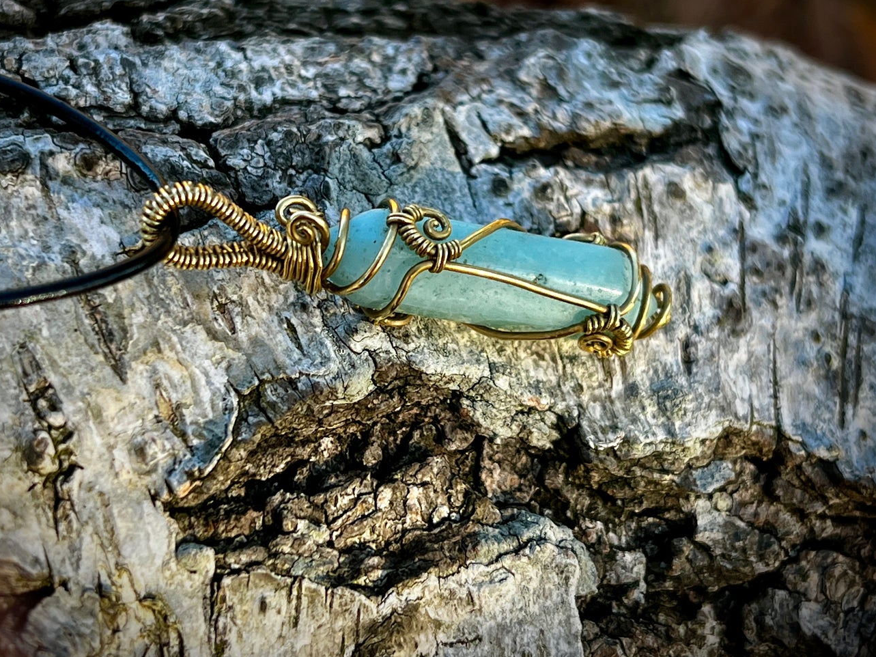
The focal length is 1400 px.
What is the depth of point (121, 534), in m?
0.137
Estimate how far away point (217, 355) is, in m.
0.144
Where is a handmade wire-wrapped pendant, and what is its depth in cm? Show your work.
Location: (438, 270)
Endpoints: (143, 218), (667, 309)
Apparent size = sqrt((667 - 143)^2 + (309 - 218)^2) = 532 px
True size ≈ 5.7 cm
Distance from the camera = focal length * true size / apparent size = 1400 * 5.7 / 532 = 15.0 cm
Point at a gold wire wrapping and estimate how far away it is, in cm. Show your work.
Location: (422, 241)
Endpoints: (145, 214), (666, 316)
Apparent size = sqrt((666 - 145)^2 + (316 - 214)^2) = 531 px
True size ≈ 5.6 cm
Distance from the camera = focal length * true size / apparent size = 1400 * 5.6 / 531 = 14.8 cm
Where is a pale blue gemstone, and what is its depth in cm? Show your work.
Location: (478, 292)
Endpoints: (325, 260), (651, 301)
Apparent size = sqrt((651 - 325)^2 + (301 - 260)^2) = 329 px
True size ≈ 3.5 cm
Distance from the camera = focal length * true size / apparent size = 1400 * 3.5 / 329 = 14.9 cm
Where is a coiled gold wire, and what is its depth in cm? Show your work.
Location: (252, 232)
Endpoints: (143, 210), (321, 256)
Apparent size = sqrt((321 - 143)^2 + (256 - 210)^2) = 184 px
True size ≈ 1.9 cm
Distance from the camera = focal length * true size / apparent size = 1400 * 1.9 / 184 = 14.5 cm
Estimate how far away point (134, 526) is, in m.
0.137
